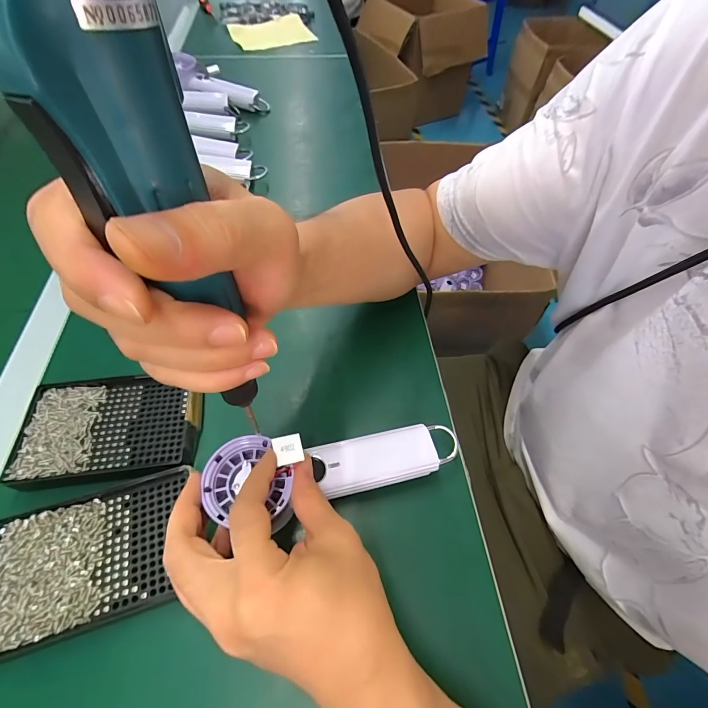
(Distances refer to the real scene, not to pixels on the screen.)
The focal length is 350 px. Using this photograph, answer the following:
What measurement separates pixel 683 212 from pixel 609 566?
0.285 metres

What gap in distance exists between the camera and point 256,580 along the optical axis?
170 mm

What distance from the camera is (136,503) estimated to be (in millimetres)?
277

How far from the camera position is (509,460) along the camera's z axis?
0.429m

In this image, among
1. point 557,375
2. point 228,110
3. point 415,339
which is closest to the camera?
point 557,375

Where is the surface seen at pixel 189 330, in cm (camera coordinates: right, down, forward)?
(-6.1, -0.9, 13.1)

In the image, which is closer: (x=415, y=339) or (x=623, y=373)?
(x=623, y=373)

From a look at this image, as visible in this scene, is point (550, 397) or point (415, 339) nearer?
point (550, 397)

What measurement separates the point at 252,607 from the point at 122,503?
0.174m

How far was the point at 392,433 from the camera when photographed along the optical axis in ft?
0.955

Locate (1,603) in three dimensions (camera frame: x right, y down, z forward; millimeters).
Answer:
(-232, 165, 233)

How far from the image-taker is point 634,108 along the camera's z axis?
0.641 feet

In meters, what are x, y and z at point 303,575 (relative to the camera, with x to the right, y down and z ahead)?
(-0.025, 0.111, 0.177)

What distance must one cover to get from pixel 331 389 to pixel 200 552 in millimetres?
211

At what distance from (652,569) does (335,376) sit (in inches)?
12.23

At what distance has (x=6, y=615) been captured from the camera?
0.753 ft

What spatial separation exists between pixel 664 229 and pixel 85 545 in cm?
44.2

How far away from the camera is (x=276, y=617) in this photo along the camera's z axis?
0.545 ft

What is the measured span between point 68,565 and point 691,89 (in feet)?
1.548

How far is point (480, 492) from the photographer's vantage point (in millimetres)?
435

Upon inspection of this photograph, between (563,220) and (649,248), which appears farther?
(563,220)

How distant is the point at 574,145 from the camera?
0.230 meters

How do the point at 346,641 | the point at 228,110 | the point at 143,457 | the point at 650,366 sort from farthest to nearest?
the point at 228,110 > the point at 143,457 > the point at 650,366 > the point at 346,641
